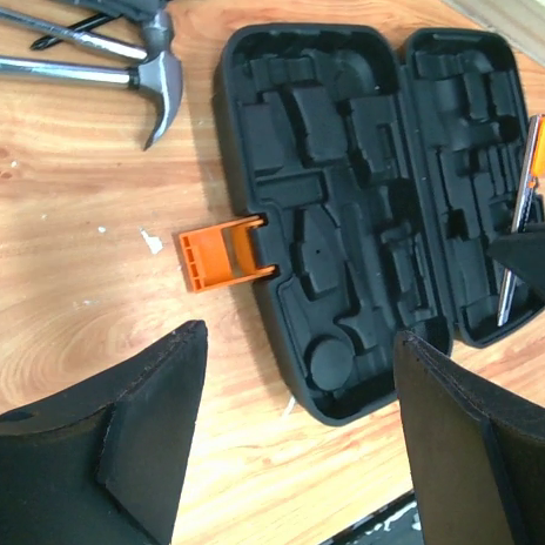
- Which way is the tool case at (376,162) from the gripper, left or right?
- right
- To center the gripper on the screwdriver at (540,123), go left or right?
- right
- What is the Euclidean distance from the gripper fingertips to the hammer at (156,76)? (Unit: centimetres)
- 18.1 centimetres
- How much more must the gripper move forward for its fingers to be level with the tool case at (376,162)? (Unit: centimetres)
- 19.0 centimetres
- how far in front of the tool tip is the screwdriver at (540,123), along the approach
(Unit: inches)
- 5.2 inches
